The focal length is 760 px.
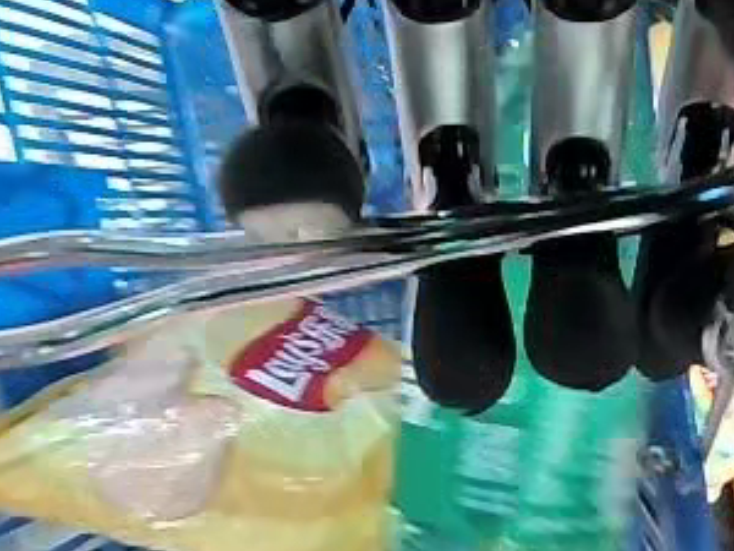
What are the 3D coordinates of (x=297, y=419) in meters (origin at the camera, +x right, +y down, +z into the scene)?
(-0.023, 0.048, 0.251)

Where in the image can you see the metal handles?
(123,260)

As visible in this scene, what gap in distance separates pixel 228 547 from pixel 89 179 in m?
0.207

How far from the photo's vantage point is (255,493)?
0.245 m

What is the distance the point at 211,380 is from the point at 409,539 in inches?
4.01

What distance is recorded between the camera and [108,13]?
41.8cm

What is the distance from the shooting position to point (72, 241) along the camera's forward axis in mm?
138

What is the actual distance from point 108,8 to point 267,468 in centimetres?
27.4

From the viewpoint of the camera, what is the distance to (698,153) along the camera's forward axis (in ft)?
0.402

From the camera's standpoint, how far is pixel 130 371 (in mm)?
261

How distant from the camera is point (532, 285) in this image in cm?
12.9

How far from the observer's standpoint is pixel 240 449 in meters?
0.249

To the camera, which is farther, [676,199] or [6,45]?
[6,45]

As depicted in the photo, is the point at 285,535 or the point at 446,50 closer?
the point at 446,50

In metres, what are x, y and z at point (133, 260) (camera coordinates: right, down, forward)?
(-0.039, -0.002, 0.137)

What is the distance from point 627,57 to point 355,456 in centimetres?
16.2

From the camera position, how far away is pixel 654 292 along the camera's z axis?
0.393 ft
